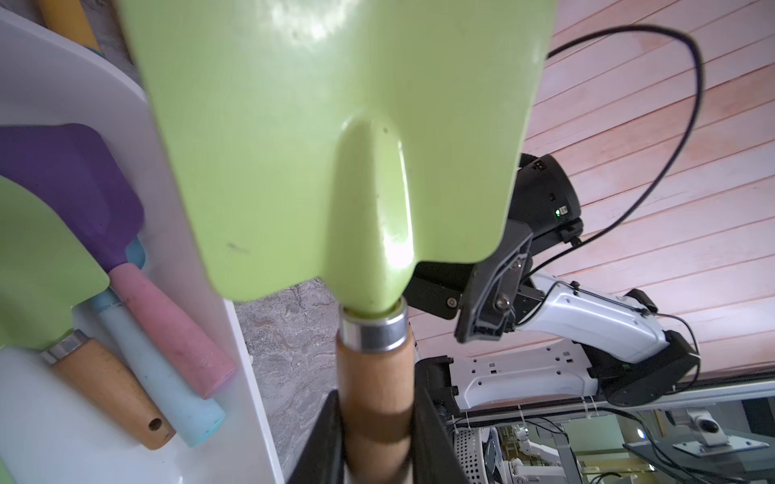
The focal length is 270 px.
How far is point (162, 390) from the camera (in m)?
0.173
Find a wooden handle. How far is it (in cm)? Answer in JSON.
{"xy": [93, 370], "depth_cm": 15.8}
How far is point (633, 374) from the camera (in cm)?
33.8
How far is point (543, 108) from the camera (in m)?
0.643
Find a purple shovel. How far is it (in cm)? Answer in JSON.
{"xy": [76, 162], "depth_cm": 18.2}
